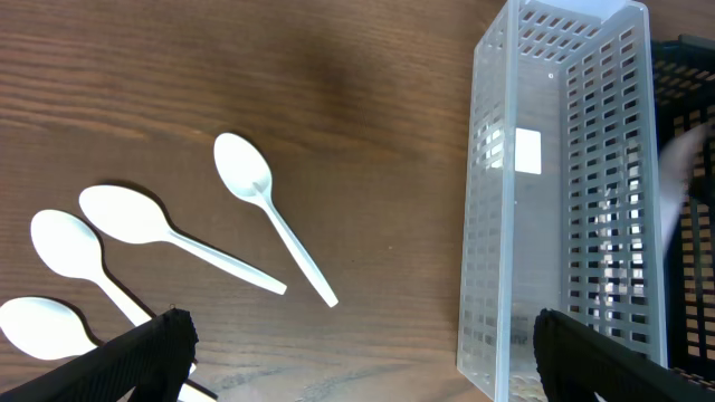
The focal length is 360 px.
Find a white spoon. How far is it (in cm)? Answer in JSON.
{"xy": [244, 171], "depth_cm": 30.6}
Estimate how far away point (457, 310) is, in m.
0.327
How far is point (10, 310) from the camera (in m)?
0.261
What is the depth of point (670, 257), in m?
0.358
